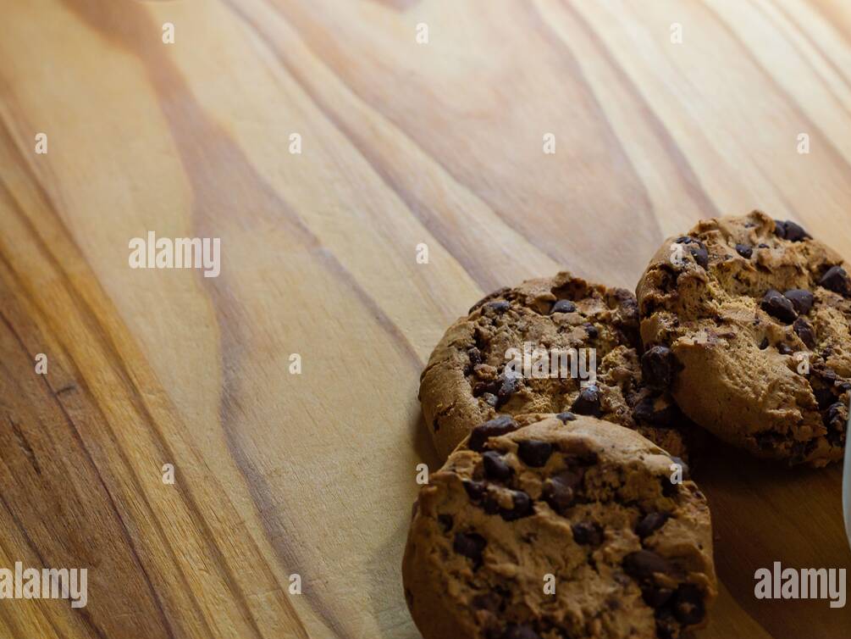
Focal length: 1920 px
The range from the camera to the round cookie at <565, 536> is 394 millimetres.
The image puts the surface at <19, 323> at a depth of 482 millimetres.
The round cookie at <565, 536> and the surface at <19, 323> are 169 millimetres apart.
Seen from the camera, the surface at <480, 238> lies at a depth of 504 millimetres.
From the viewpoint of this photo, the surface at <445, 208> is 513 millimetres away.
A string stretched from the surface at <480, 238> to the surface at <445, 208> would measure 16 millimetres.
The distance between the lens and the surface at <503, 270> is 495 millimetres.
